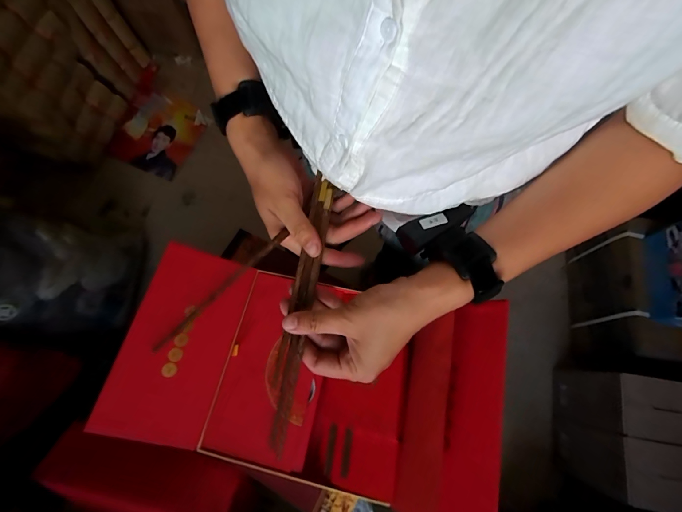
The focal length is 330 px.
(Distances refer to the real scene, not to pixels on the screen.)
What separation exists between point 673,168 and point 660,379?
0.973 metres

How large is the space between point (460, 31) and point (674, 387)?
1.227m

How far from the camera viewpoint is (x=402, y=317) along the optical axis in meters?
0.270

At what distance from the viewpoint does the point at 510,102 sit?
0.563 ft

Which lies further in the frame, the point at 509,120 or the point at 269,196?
the point at 269,196

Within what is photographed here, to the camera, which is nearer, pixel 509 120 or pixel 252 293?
pixel 509 120

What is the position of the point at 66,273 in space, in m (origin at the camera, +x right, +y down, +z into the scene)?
(-0.807, 0.052, 0.976)

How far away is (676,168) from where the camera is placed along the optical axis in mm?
252

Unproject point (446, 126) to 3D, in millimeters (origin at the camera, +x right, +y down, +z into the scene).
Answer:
(63, -77, 198)

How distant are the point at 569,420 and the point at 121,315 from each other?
155.6 centimetres

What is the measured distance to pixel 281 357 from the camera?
11.54 inches

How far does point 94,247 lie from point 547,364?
1.687 meters

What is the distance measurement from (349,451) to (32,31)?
168.5cm

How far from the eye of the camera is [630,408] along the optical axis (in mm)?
921

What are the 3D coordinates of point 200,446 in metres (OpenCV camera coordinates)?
(-0.207, 0.281, 0.490)

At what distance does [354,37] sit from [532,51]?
9.8 centimetres

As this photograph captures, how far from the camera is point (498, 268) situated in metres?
0.271

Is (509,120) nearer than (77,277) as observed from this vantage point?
Yes

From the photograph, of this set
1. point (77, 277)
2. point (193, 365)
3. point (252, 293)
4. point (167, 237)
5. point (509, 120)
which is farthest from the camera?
point (167, 237)

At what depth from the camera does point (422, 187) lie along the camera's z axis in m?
0.269

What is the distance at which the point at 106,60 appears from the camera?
1479mm

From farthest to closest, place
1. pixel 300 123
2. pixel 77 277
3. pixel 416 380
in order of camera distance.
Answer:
1. pixel 77 277
2. pixel 416 380
3. pixel 300 123

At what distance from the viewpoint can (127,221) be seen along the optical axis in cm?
138.0
